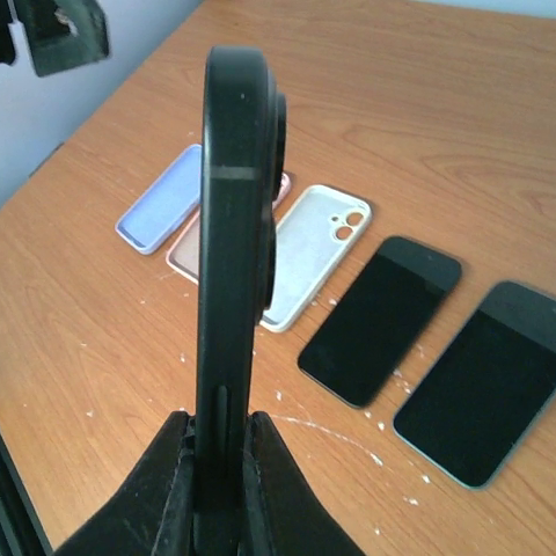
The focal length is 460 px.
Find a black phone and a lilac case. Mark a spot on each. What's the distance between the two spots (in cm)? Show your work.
Black phone: pixel (397, 292), depth ≈ 37.6 cm
Lilac case: pixel (168, 202), depth ≈ 55.2 cm
Gap in the image plane ≈ 23.3 cm
Depth gap = 55.2 − 37.6 = 17.6 cm
Distance = √(gap in the image plane² + depth gap²) = √(23.3² + 17.6²) = 29.2 cm
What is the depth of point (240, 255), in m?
0.061
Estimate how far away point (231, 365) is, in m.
0.066
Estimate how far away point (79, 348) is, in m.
0.510
